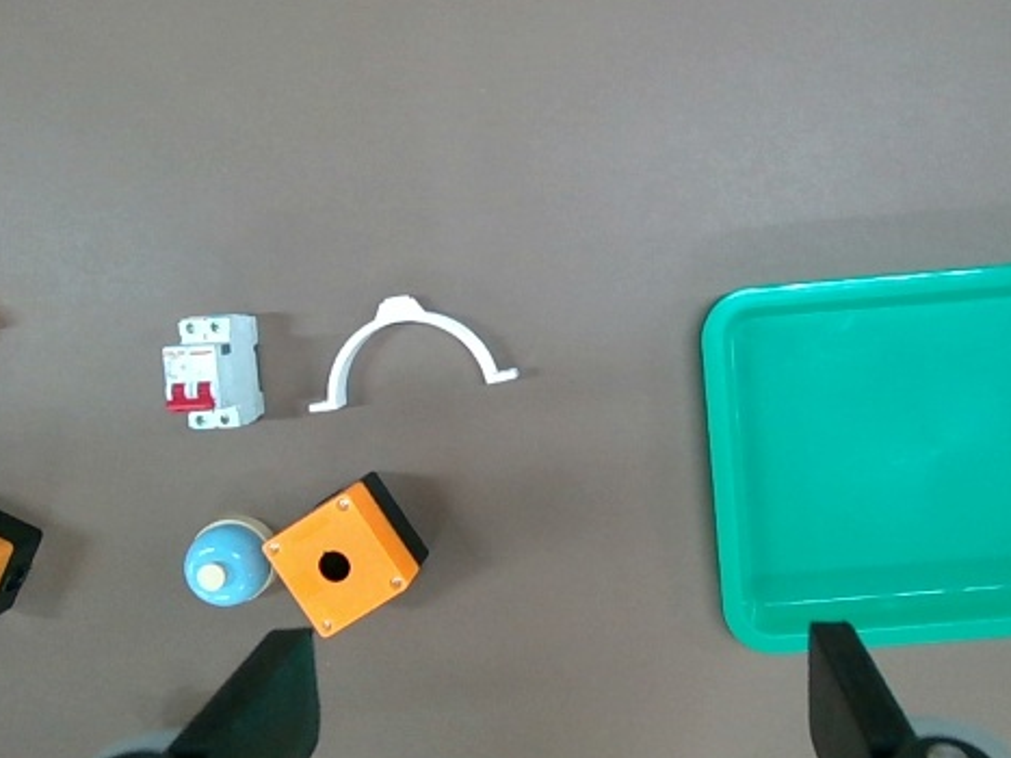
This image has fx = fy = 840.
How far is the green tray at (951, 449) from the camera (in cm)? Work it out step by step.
Physical size ≈ 26.2 cm
Edges: (940, 271), (967, 636)
Apparent size = sqrt((967 - 940)^2 + (636 - 271)^2) = 366 px
Depth = focal length * physical size / apparent size = 840 * 26.2 / 366 = 60.1 cm
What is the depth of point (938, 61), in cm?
58.4
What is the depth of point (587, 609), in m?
0.63
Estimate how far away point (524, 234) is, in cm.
60.4
